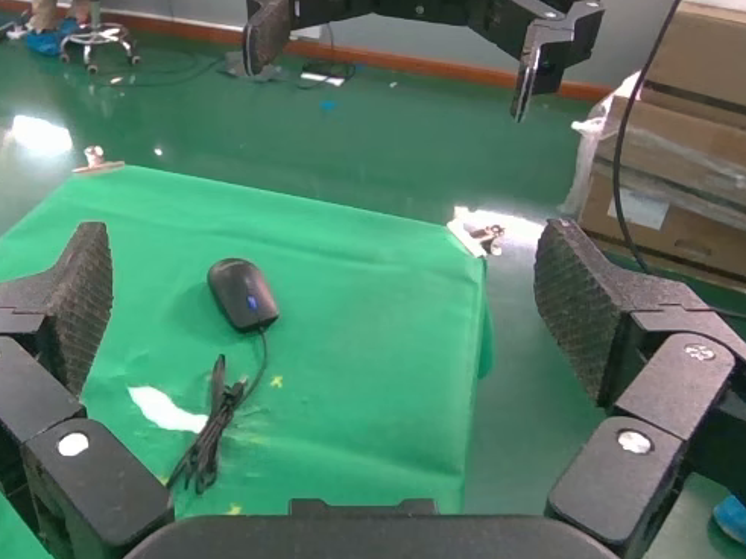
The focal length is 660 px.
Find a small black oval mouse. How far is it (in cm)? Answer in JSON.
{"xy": [243, 293], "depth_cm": 71.0}
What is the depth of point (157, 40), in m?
3.421
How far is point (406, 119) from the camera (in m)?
2.757
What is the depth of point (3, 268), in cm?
76.6
